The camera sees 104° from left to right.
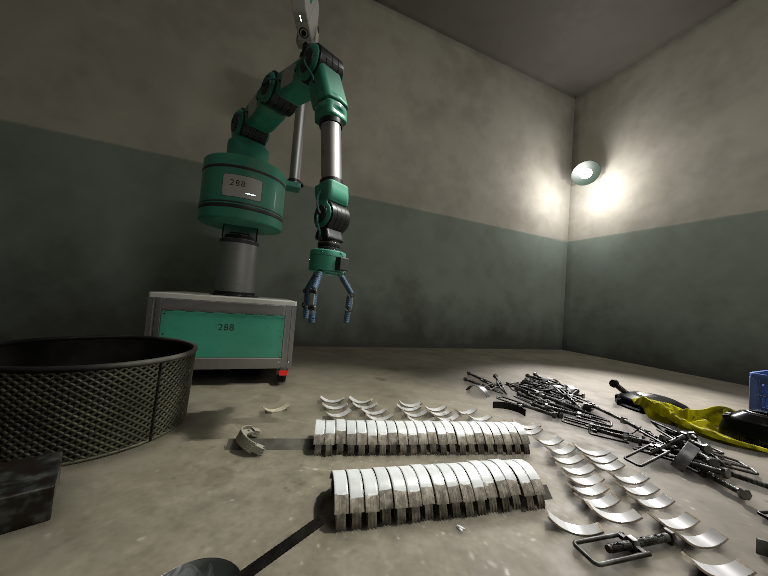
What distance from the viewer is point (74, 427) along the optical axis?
556mm

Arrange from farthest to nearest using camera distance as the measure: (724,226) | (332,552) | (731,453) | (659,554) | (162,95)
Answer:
(724,226)
(162,95)
(731,453)
(659,554)
(332,552)

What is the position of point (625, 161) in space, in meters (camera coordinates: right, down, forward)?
(2.116, -1.108, 2.621)

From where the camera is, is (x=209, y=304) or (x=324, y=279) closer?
(x=209, y=304)

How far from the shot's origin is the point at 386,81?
2.289m

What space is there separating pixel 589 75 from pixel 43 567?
4.096 metres

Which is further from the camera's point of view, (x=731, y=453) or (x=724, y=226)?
(x=724, y=226)

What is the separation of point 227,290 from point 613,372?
233.8 centimetres

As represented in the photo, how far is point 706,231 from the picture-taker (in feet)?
6.892

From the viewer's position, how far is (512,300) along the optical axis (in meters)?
2.760

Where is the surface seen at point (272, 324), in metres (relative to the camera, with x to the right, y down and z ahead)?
(-0.427, 0.140, 1.146)

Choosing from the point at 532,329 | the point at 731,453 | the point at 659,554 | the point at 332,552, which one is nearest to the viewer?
the point at 332,552

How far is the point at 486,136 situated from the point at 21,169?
10.051 feet

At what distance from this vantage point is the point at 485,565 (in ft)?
1.345

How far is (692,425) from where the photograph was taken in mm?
954

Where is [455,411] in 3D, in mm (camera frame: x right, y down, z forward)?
(240, 414, 1002)

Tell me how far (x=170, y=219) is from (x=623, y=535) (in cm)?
221.1

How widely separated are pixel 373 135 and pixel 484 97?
1.188 meters

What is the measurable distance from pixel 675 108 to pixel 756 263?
1.323m

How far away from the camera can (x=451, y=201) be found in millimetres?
2509

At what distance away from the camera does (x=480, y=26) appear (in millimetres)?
2397

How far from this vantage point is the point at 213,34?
6.043ft

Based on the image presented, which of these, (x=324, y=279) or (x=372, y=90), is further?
(x=372, y=90)
